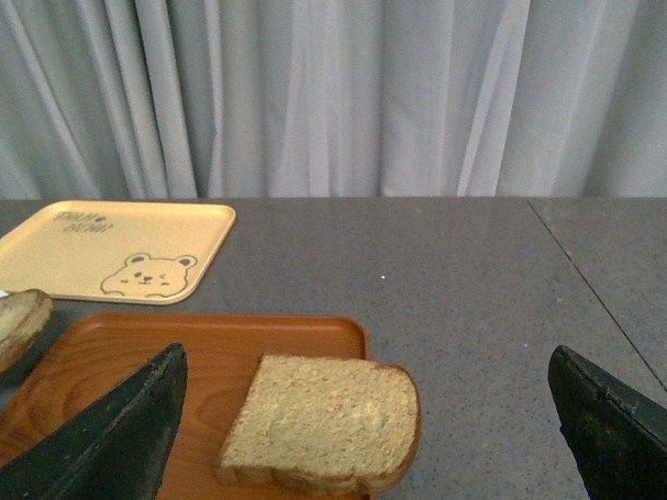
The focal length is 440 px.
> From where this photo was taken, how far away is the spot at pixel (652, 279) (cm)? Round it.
Somewhere near 51 cm.
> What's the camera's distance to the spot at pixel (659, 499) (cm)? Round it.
Estimated at 7 cm.
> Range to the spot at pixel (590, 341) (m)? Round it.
It's 0.43 m away.
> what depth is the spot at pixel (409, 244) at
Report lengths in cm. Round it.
Close to 57 cm.
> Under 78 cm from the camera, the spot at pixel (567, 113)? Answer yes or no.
Yes.
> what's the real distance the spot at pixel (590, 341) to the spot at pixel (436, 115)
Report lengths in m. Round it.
Straight line: 0.36 m.
